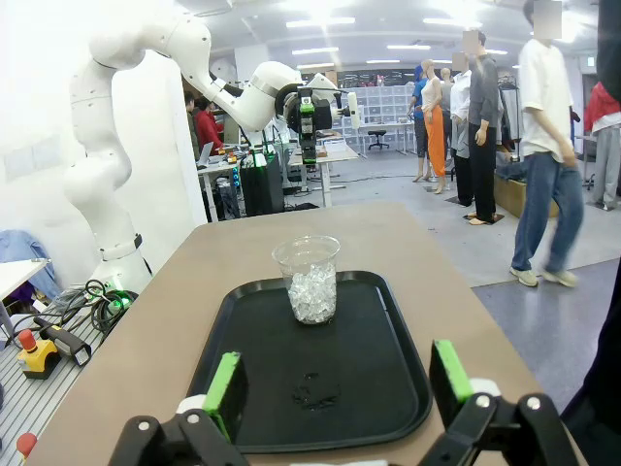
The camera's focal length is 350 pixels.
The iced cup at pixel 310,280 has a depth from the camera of 16.8 inches.
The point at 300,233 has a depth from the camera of 31.8 inches.
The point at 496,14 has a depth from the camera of 147.8 inches.
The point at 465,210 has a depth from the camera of 132.9 inches.
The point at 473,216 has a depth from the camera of 121.9 inches.
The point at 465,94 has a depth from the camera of 121.0 inches.
